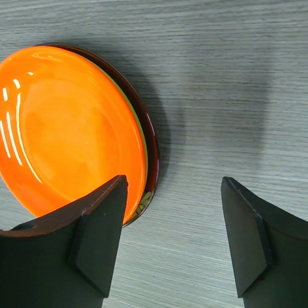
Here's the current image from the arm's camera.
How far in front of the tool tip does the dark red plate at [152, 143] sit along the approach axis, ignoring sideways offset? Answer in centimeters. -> The dark red plate at [152, 143]: 3.5 cm.
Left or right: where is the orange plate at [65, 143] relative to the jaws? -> My answer: left.
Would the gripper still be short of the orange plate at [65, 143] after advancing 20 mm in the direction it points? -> Yes
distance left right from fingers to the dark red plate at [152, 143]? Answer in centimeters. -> 1.5 cm to the left, roughly.
